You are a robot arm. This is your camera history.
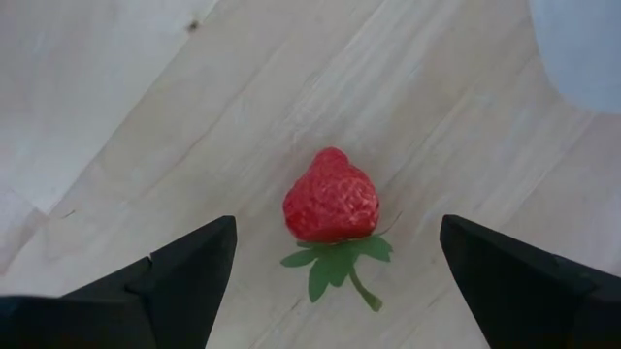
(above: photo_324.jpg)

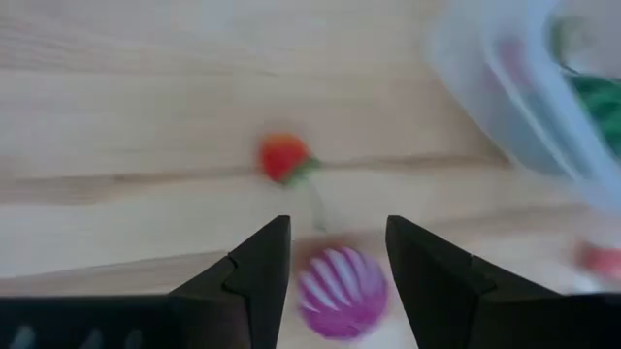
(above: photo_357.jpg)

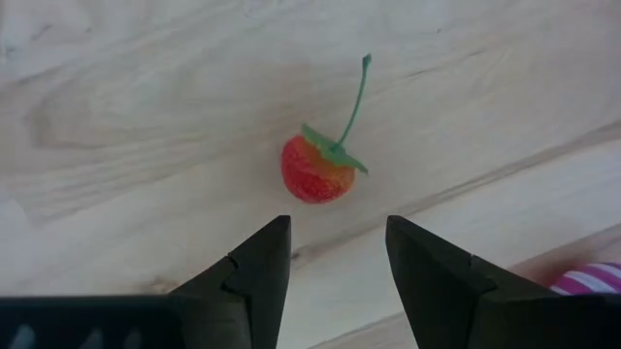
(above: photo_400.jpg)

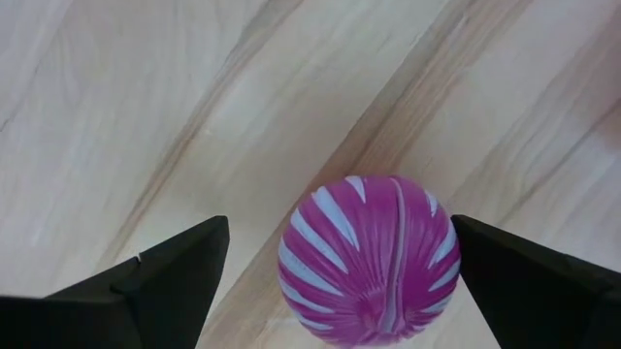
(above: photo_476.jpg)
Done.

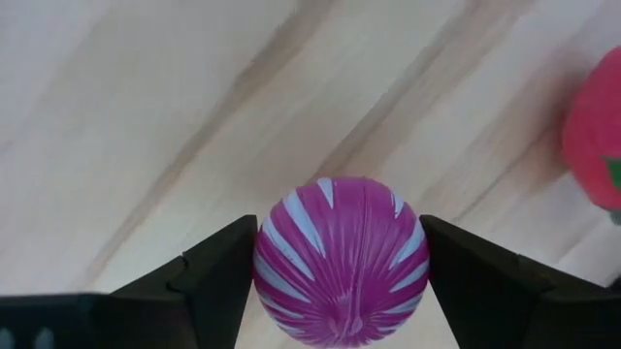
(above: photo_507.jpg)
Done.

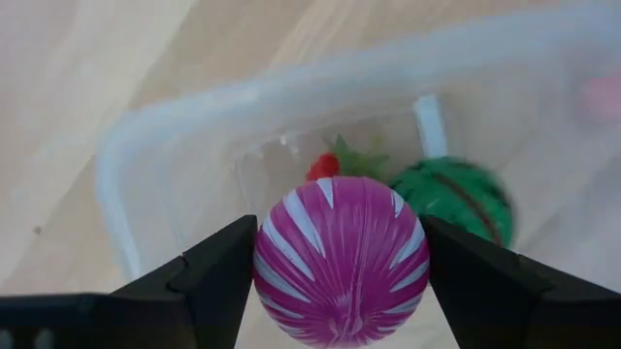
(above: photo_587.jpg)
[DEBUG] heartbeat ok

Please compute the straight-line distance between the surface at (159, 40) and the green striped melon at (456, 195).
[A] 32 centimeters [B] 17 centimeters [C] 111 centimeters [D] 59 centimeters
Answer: B
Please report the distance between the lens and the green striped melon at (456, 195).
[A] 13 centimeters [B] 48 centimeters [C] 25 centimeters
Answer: A
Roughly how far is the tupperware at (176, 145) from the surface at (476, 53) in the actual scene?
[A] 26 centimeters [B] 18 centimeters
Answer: B
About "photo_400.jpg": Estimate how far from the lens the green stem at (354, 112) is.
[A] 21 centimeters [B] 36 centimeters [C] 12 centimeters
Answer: C
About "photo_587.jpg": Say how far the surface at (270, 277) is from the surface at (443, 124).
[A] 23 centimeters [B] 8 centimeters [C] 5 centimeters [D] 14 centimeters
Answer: D
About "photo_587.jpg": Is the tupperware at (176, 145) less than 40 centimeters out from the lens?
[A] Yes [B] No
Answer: A
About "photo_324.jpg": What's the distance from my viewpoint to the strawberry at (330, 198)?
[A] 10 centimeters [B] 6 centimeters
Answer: A
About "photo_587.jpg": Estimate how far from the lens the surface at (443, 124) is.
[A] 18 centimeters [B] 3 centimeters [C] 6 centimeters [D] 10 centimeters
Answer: A
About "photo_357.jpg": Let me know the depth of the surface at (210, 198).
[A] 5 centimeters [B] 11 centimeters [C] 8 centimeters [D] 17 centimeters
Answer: D
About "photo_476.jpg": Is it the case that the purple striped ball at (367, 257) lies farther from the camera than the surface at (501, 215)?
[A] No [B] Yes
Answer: A
